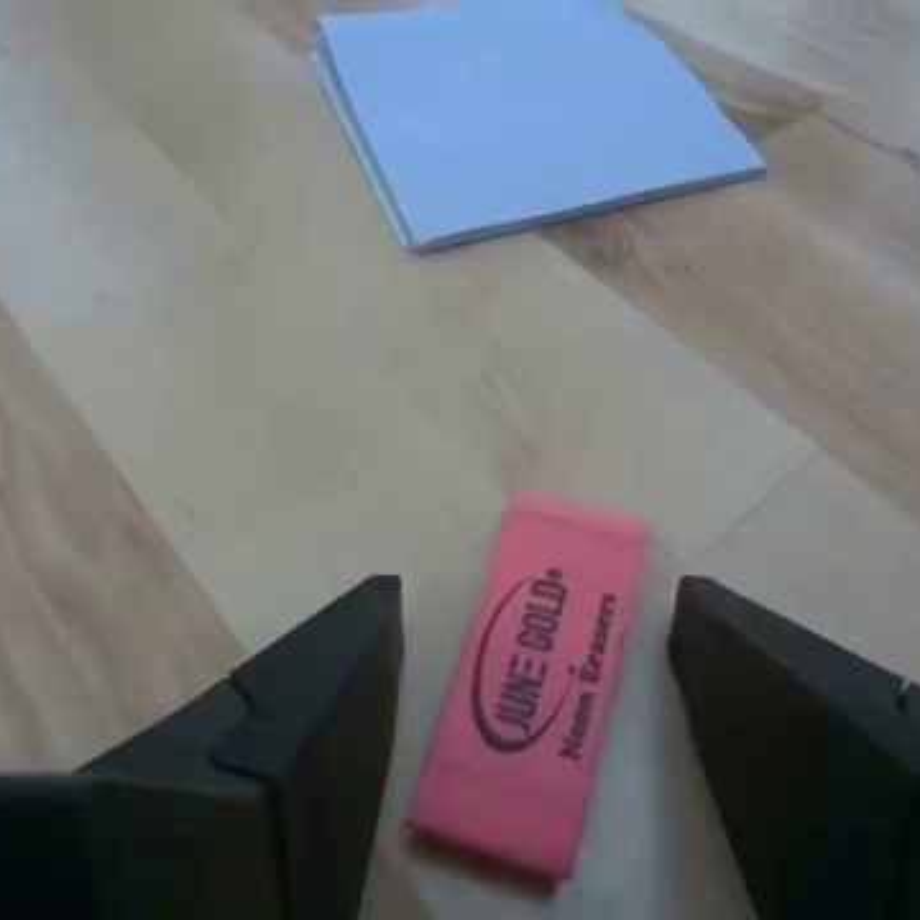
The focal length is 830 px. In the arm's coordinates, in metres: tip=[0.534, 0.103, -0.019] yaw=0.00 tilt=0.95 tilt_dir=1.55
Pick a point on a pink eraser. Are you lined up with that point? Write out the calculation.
Pink eraser: at (543, 691)
Going straight down, the gripper lands at: (543, 604)
Offset right in the picture: about -0.002 m
Offset up in the picture: about -0.014 m
Picture right, in the arm's axes = (cos(yaw), sin(yaw)) = (cos(0.00), sin(0.00)) = (1.000, 0.000)
Picture up, in the arm's axes = (-sin(yaw), cos(yaw)) = (0.000, 1.000)
Move = offset right * picture right + offset up * picture up = -0.002 * (1.000, 0.000) + (-0.014) * (0.000, 1.000) = (-0.002, -0.014) m
New position = tip + move = (0.534, 0.103) + (-0.002, -0.014) = (0.532, 0.089) m
Length of the move = sqrt((-0.002)^2 + (-0.014)^2) = 0.014 m
Lined up (within 0.02 m)? 0.014 < 0.02, so yes
